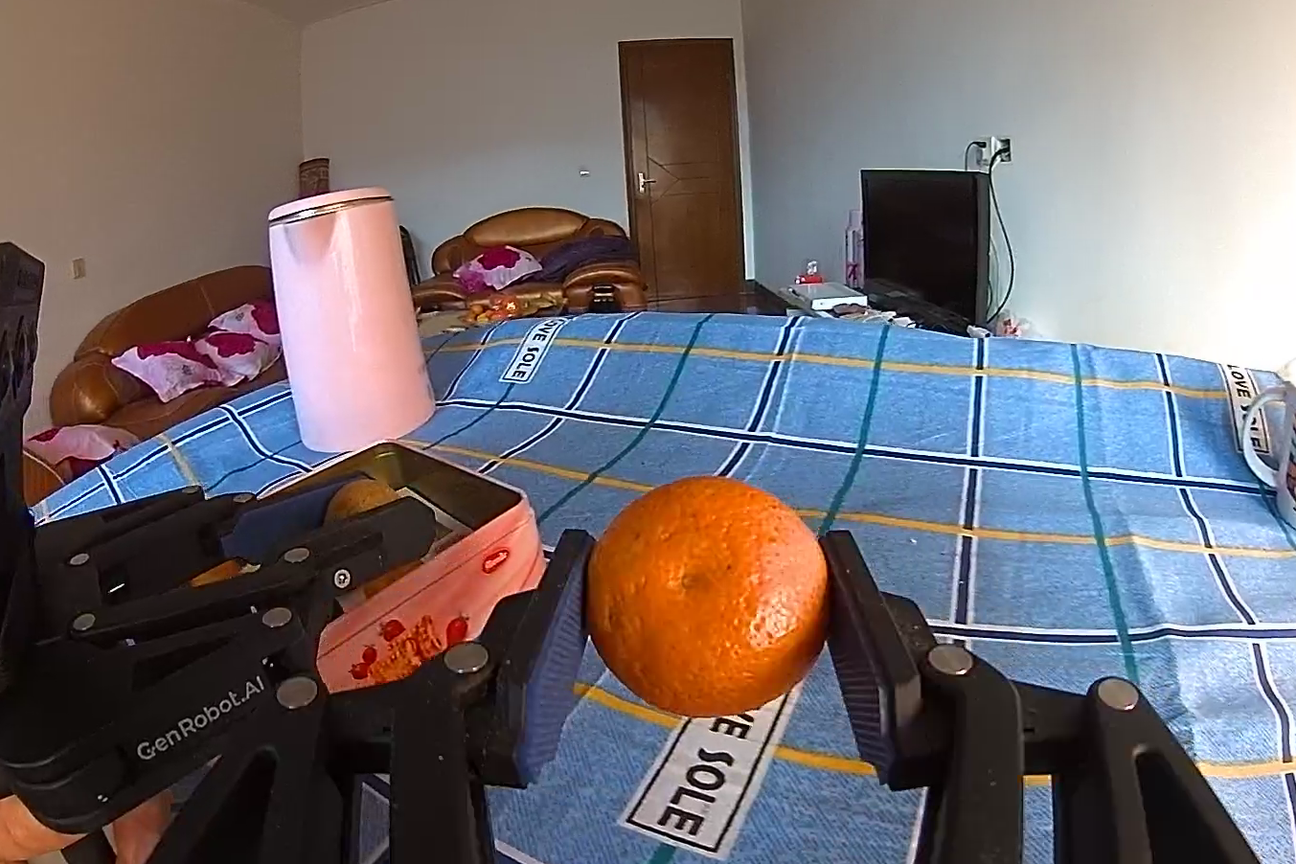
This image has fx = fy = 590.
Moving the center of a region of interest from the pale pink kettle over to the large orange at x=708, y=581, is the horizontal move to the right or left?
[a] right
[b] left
a

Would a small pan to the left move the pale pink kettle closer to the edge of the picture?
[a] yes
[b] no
b

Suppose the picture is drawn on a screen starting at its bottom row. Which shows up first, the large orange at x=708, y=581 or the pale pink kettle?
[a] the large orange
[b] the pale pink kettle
a

